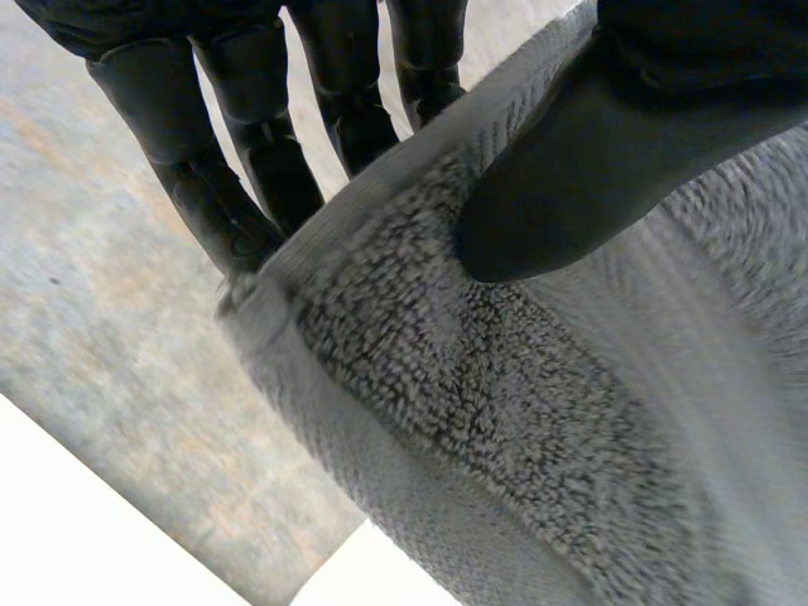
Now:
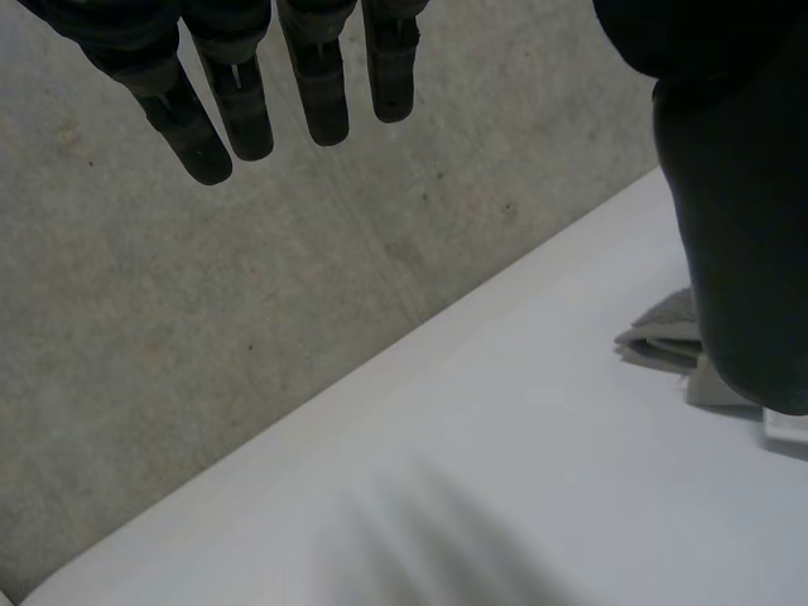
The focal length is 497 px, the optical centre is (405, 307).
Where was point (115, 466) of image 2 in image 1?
[325, 495]
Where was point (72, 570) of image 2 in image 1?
[314, 590]
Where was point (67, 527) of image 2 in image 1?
[298, 553]
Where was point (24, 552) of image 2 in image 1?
[270, 579]
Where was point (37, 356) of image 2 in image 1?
[241, 411]
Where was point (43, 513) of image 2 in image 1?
[276, 544]
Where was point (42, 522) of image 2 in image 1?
[277, 552]
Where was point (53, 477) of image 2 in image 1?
[277, 513]
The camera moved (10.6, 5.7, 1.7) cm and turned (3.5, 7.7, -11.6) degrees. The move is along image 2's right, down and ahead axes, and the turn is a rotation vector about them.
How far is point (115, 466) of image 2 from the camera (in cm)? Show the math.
Same point in image 1: (325, 495)
Lens distortion: small
Without the rotation = (325, 495) rotated by (-3.5, -7.7, 11.6) degrees = (210, 510)
Parallax in x = 210 - 115 = 95 px
Pixels from centre = 210 - 405 = -195 px
Depth = (focal length × move right - pixels from centre × move ahead) / parallax = (497 × 10.6 - (-195) × 1.7) / 95 = (5268.2 - (-331.5)) / 95 = 5599.7 / 95 = 58.9 cm
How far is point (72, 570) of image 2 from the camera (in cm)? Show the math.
Same point in image 1: (314, 590)
Lens distortion: small
Without the rotation = (314, 590) rotated by (-3.5, -7.7, 11.6) degrees = (174, 612)
Parallax in x = 174 - 72 = 102 px
Pixels from centre = 174 - 405 = -231 px
Depth = (focal length × move right - pixels from centre × move ahead) / parallax = (497 × 10.6 - (-231) × 1.7) / 102 = (5268.2 - (-392.7)) / 102 = 5660.9 / 102 = 55.5 cm
